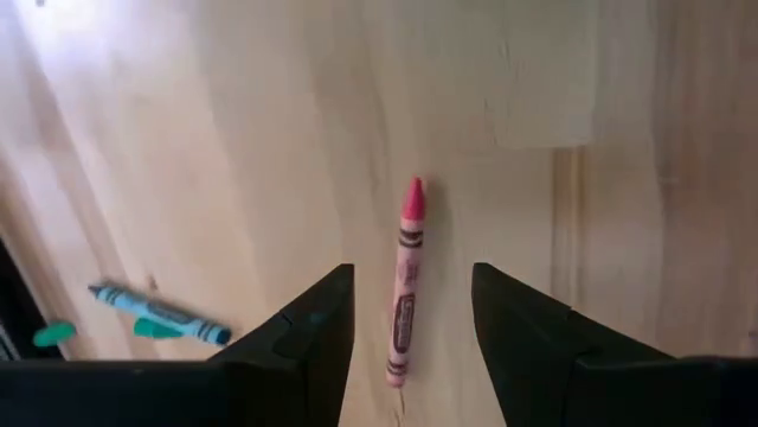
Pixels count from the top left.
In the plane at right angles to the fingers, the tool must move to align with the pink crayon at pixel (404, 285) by 0.2 centimetres left and 1.9 centimetres down.
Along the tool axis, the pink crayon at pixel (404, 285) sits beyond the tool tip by 3.1 centimetres.
